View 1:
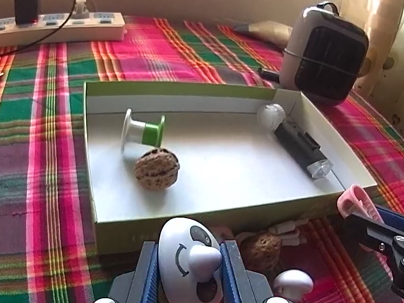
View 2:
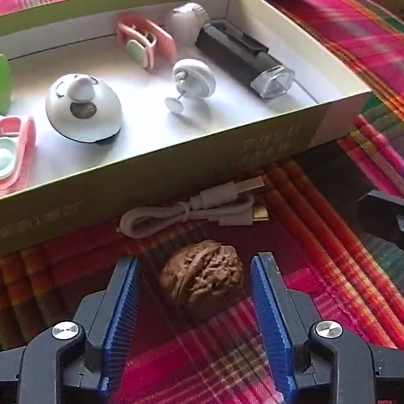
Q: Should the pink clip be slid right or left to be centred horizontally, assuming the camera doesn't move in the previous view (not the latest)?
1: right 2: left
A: 2: left
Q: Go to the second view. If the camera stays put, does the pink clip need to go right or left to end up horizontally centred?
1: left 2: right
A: 2: right
